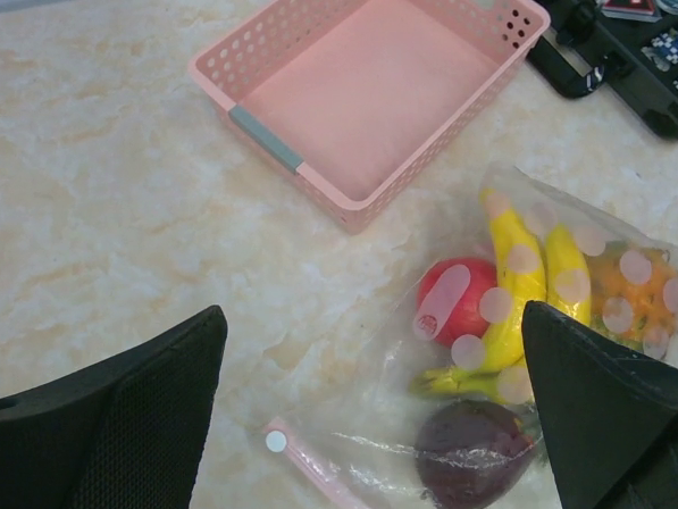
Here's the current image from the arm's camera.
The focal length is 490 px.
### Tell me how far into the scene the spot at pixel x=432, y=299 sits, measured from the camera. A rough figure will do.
15 in.

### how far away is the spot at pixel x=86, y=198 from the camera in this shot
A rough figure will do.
19 in.

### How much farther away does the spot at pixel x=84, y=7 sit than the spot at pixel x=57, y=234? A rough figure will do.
4 in.

